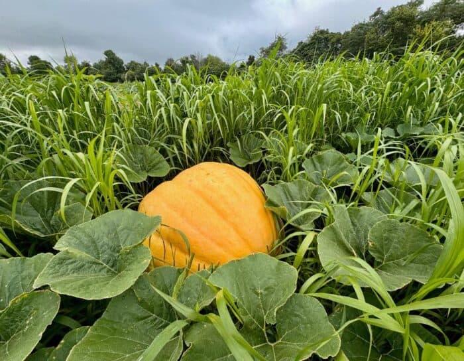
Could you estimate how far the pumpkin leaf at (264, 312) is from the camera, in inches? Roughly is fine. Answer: It's roughly 29 in from the lens.
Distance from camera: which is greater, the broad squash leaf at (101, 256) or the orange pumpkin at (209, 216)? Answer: The orange pumpkin sits farther back.
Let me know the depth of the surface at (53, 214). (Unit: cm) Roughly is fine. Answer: 103 cm.
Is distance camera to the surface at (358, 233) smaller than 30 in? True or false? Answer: False
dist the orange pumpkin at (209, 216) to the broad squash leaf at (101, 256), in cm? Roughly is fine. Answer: approx 38 cm
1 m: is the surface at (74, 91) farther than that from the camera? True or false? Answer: True
